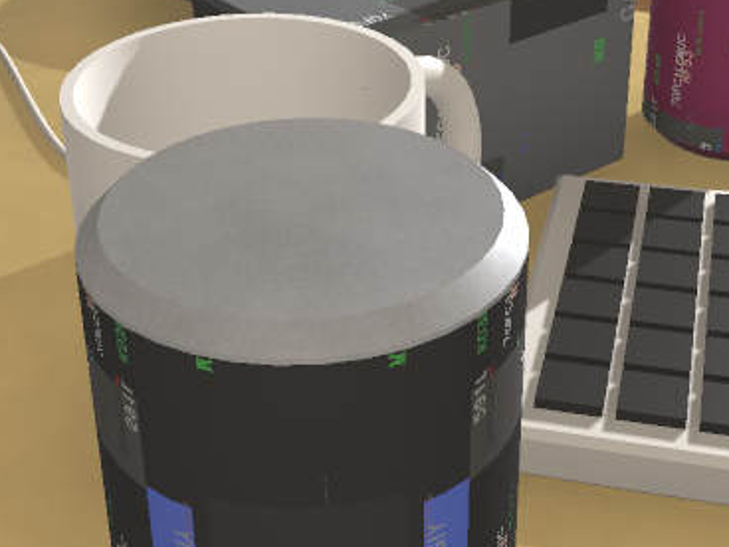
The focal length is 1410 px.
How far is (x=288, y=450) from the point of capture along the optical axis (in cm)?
20.9

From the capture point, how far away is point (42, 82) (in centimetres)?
54.0

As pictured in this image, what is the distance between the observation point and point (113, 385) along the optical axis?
8.65 inches

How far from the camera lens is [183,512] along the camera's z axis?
8.72 inches

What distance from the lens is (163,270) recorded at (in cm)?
21.3

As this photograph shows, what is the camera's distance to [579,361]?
354 millimetres
